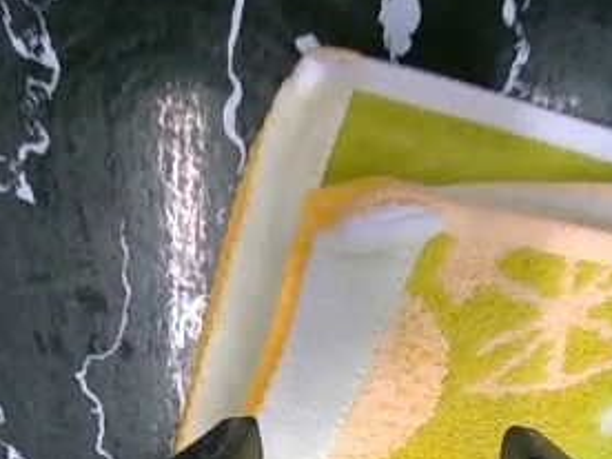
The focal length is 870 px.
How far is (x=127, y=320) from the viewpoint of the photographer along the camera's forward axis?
0.693 feet

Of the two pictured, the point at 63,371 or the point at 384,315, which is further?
the point at 63,371

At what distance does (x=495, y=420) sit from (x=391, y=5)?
93mm

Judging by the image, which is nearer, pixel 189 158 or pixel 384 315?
pixel 384 315

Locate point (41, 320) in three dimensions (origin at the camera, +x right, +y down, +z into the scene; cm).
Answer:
(-6.3, 2.2, 21.4)

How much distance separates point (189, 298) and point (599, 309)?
0.095 metres

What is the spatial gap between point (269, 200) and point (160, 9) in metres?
0.046

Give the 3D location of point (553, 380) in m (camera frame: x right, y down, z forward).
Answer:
(0.055, 0.033, 0.185)

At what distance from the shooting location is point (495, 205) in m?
0.173

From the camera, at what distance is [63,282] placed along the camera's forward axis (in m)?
0.211

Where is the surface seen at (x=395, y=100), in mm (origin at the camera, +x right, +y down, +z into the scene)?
(19, -27, 186)

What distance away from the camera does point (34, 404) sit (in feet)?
0.720

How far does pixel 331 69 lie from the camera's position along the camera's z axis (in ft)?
0.620

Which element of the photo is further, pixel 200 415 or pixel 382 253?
pixel 200 415

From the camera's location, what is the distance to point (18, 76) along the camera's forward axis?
20.1 cm

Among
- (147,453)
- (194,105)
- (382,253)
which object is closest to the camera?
(382,253)

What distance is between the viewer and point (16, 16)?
0.648 feet

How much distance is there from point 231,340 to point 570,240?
0.260 feet

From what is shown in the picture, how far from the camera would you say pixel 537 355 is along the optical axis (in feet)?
0.598

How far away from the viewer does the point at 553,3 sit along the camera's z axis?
0.184 meters

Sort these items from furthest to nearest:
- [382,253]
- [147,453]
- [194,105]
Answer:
[147,453]
[194,105]
[382,253]

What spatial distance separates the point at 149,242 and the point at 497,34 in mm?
91

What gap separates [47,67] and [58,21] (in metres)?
0.010
